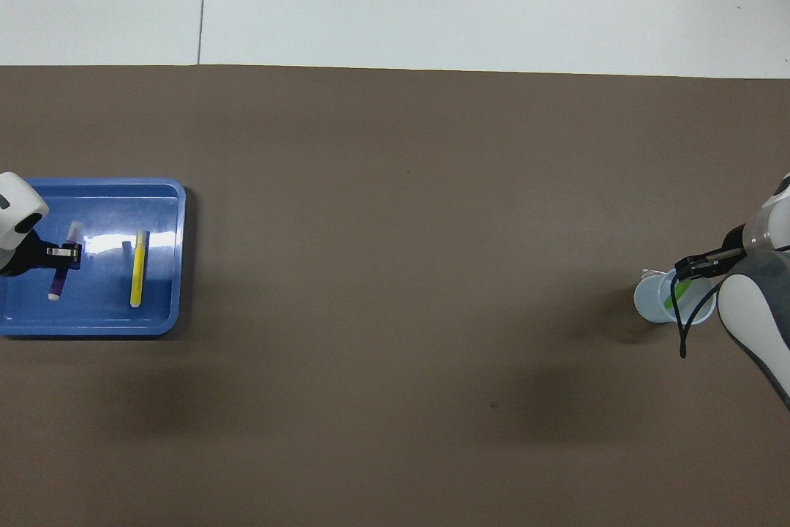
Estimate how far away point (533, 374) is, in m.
0.86
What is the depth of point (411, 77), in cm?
93.2
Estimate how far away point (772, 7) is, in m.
0.96
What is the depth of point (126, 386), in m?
0.84
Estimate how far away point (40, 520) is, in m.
0.81
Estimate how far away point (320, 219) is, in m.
0.89
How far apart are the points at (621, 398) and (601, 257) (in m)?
0.24
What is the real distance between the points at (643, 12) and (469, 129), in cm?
41.2
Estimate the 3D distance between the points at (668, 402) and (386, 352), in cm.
48.8
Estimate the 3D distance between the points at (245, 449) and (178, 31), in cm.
76.4
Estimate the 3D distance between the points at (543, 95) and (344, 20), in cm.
40.0
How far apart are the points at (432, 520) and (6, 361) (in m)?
0.77
